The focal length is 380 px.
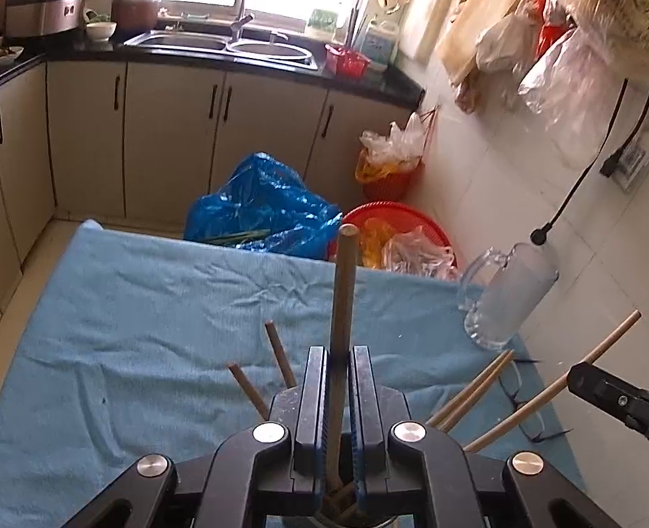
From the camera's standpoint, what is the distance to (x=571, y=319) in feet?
1.928

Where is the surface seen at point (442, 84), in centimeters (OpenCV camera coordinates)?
(39.3, -60.2, 112.8)

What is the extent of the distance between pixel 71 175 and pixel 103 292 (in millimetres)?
1252

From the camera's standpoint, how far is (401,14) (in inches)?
54.71

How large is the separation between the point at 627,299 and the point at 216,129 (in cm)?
132.0

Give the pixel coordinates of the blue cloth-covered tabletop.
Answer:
[145, 342]

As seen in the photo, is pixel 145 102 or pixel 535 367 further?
pixel 145 102

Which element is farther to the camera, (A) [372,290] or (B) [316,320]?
(A) [372,290]

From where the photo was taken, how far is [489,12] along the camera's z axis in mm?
742

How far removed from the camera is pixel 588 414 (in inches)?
19.65

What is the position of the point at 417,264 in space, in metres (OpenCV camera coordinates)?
(0.228, 0.002, 0.913)

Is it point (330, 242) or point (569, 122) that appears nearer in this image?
point (569, 122)

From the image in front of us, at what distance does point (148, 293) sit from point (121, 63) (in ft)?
3.533

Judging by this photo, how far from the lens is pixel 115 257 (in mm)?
457

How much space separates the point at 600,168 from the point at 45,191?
1812mm

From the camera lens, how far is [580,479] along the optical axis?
0.368 metres

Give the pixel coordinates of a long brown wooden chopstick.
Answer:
(344,293)

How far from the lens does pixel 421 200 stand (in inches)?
47.78

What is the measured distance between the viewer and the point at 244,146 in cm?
134.1
